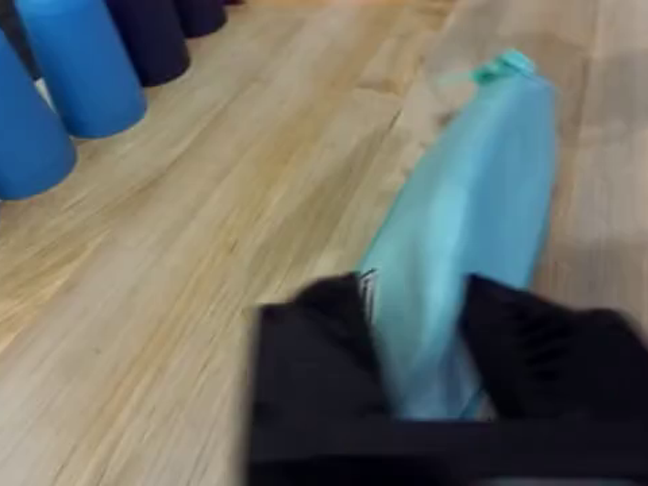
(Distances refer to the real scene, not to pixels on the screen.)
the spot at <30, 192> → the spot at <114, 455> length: 8 inches
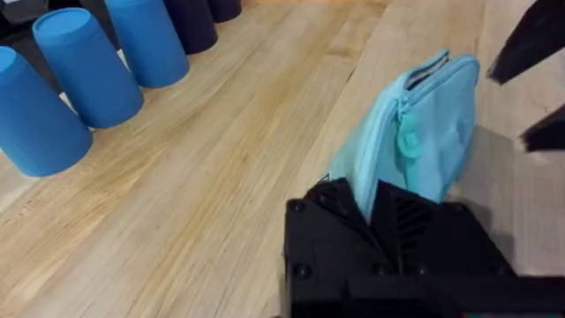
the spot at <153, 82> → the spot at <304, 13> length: 10 inches
